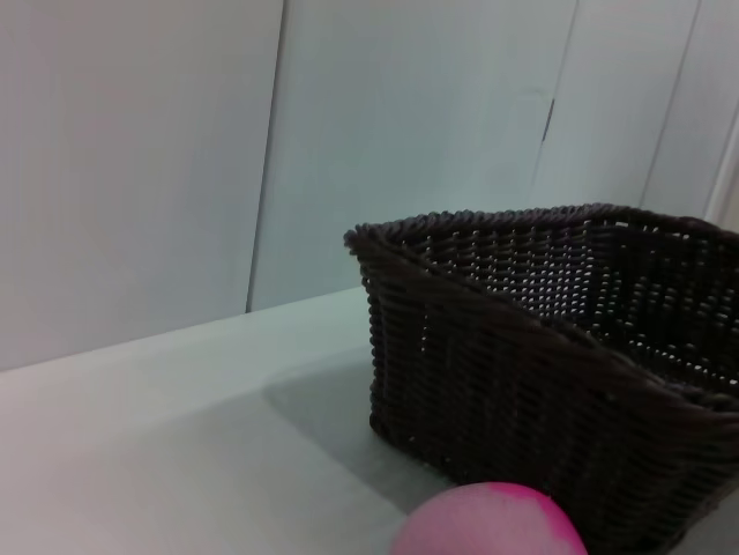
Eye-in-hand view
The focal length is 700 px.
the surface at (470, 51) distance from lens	25.3 inches.
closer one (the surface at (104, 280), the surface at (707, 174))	The surface at (104, 280).
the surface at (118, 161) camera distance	17.0 inches.
